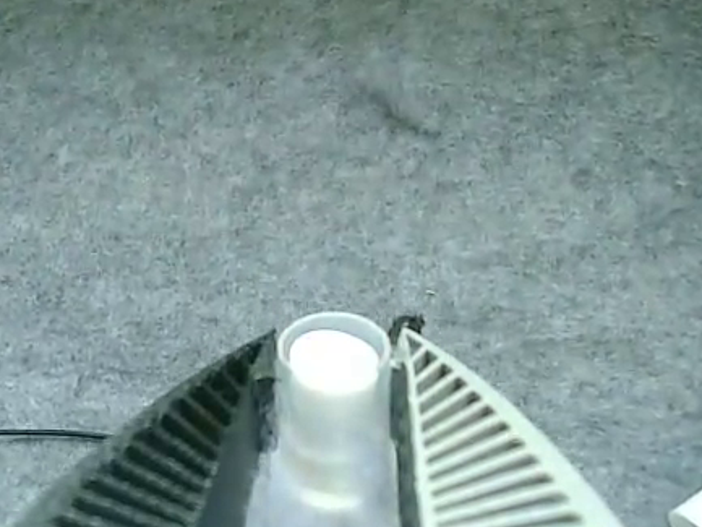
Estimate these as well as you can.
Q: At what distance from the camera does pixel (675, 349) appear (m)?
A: I'd say 0.226 m.
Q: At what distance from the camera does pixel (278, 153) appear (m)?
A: I'd say 0.264 m.
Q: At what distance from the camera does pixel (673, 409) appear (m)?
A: I'd say 0.221 m.
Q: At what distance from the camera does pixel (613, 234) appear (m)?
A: I'd say 0.240 m.
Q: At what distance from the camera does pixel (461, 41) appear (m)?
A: I'd say 0.272 m.
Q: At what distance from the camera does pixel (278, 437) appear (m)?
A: I'd say 0.139 m.
